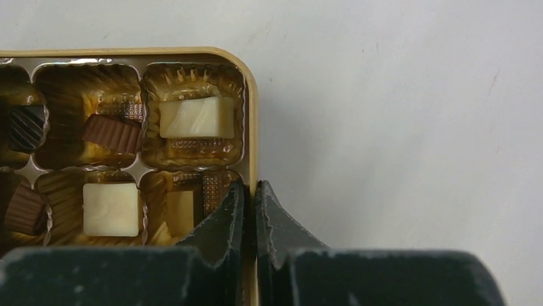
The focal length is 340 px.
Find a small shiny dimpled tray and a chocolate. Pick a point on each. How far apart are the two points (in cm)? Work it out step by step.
Small shiny dimpled tray: at (54, 121), depth ≈ 16.5 cm
Chocolate: at (113, 132), depth ≈ 16.8 cm
Gap in the image plane ≈ 2.9 cm
Depth gap = 16.8 - 16.5 = 0.3 cm
Straight-line distance = √(gap in the image plane² + depth gap²) = √(2.9² + 0.3²) = 2.9 cm
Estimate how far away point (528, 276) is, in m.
0.22
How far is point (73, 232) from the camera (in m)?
0.17
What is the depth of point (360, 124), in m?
0.23
